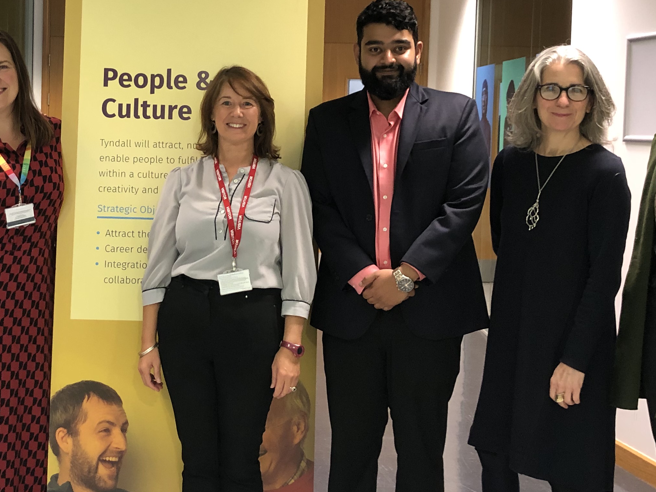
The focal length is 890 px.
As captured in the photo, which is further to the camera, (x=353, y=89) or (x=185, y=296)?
(x=353, y=89)

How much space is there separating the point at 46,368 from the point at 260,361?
77 centimetres

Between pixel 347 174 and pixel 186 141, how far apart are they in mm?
642

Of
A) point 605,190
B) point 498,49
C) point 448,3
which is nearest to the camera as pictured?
point 605,190

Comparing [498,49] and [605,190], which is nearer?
[605,190]

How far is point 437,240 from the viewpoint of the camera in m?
2.72

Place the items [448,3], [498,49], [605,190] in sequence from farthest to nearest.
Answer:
1. [448,3]
2. [498,49]
3. [605,190]

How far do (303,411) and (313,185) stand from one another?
829mm

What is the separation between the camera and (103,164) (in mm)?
3049

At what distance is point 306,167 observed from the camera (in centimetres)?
292

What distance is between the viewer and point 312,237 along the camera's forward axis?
113 inches

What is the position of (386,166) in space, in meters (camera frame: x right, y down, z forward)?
(0.18, -0.25, 2.84)

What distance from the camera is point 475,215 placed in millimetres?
2839

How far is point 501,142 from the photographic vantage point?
8442 millimetres

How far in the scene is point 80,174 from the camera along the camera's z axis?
304cm

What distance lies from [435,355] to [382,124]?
0.74 metres

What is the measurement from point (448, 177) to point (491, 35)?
6.01 meters

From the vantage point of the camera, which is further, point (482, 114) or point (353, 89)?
point (353, 89)

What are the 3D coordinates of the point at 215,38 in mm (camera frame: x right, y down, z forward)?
(-393, -730, 3072)

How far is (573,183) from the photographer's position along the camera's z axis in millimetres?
2728

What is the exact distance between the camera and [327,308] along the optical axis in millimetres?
2846

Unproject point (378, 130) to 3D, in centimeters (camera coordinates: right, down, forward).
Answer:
(16, -37, 288)

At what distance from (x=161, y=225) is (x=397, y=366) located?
0.85 meters
